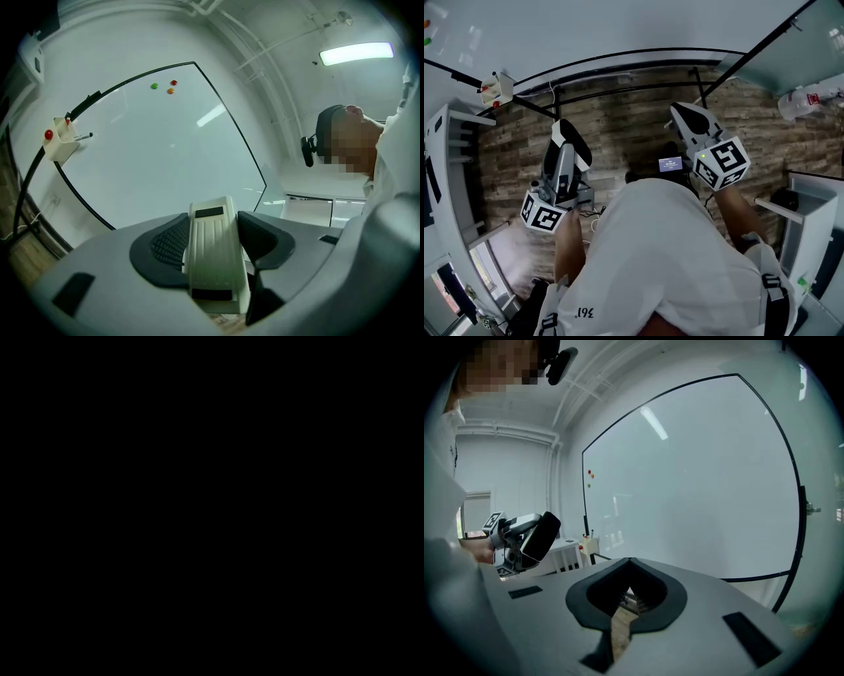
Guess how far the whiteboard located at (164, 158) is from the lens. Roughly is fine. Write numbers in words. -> Forty centimetres
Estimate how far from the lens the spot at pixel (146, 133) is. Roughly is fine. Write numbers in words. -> Thirty-five centimetres
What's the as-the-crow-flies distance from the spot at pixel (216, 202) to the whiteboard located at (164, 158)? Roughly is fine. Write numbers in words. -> Thirty-six centimetres
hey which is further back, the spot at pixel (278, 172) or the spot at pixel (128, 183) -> The spot at pixel (278, 172)
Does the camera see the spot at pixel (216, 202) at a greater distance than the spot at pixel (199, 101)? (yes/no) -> No
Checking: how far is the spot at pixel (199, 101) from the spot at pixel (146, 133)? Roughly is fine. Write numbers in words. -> Thirty-three centimetres
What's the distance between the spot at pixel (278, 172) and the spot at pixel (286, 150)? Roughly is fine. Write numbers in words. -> Sixty-two centimetres
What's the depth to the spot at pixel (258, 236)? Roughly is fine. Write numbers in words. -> Six centimetres
